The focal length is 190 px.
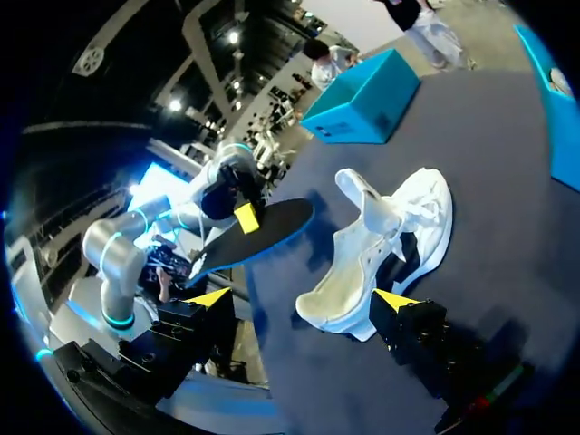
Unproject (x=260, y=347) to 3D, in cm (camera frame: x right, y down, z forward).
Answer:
(-11.5, 34.3, 43.6)

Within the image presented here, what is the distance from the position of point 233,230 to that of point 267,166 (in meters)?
3.187

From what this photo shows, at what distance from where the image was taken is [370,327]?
234 mm

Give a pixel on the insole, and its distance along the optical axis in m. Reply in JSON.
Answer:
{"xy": [258, 231], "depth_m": 0.249}

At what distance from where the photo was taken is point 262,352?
0.417 m

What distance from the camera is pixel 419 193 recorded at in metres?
0.210

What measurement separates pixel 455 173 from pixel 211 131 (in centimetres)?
755.2

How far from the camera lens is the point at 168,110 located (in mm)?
4484

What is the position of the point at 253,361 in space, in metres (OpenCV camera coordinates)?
(-0.542, 1.527, 1.652)

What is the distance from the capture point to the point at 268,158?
3.113 m

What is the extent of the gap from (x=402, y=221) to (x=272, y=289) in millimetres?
445

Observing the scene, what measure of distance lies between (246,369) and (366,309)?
226.9 cm

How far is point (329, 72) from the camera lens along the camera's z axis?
1.298 meters

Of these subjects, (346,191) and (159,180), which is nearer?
(346,191)

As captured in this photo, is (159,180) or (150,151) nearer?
(159,180)

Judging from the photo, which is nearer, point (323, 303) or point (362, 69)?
point (323, 303)

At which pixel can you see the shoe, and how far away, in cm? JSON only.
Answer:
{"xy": [381, 246], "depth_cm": 19.7}

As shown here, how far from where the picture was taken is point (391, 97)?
14.98 inches

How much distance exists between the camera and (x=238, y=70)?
538.4cm
